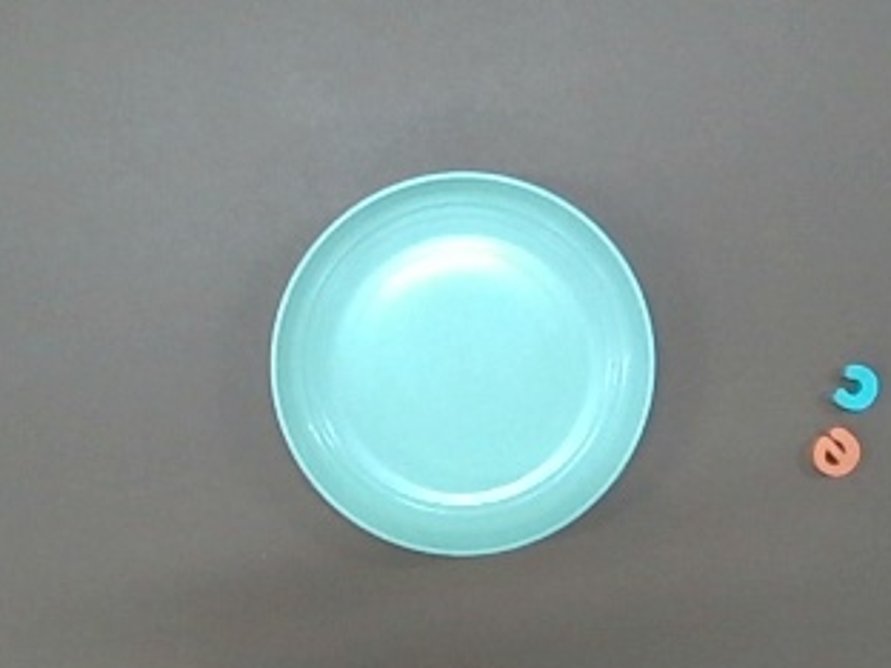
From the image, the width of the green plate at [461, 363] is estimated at 8 inches.
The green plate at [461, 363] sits 23 inches from the camera.
